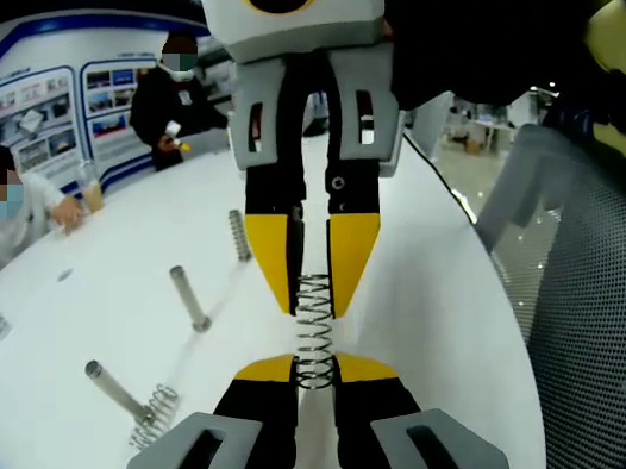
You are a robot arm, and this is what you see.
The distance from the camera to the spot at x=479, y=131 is 397 cm.
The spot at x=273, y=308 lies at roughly 20 cm from the camera.
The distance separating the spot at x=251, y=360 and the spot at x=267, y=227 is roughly 11 cm.
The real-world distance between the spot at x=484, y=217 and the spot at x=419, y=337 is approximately 21 cm.
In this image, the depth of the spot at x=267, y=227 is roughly 11 cm.
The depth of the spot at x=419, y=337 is 16 cm.
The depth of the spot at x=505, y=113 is 364 cm.
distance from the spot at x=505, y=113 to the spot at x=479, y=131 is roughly 84 cm
